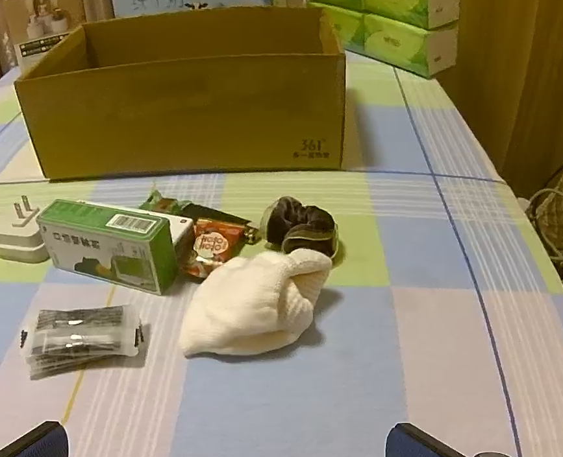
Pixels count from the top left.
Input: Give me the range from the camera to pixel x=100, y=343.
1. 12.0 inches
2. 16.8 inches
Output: 1. 12.0 inches
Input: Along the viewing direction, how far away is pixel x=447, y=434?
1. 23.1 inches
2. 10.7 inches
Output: 2. 10.7 inches
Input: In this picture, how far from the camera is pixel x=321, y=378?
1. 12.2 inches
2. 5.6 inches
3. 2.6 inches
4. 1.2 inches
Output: 1. 12.2 inches
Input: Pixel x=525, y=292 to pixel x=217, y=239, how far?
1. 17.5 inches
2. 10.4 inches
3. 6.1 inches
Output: 2. 10.4 inches
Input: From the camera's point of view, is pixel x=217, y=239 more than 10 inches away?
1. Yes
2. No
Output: 1. Yes
